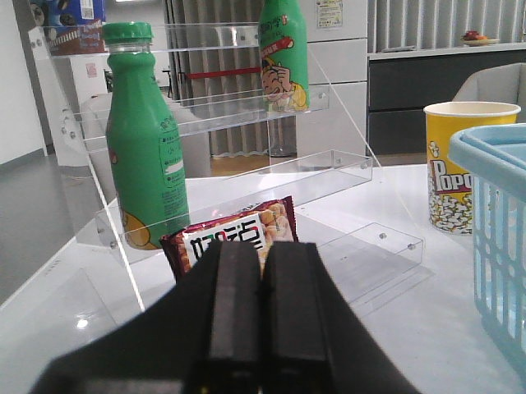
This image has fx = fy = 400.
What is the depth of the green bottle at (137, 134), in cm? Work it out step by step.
Physical size ≈ 6.4 cm
Opposite edges: (106, 140), (178, 128)
Size in pixels = sqrt((178 - 106)^2 + (140 - 128)^2) = 73 px
Distance from the camera = focal length * physical size / size in pixels = 400 * 6.4 / 73 = 35.1 cm
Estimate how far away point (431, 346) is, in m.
0.379
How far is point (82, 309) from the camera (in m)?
0.475
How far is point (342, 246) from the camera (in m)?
0.579
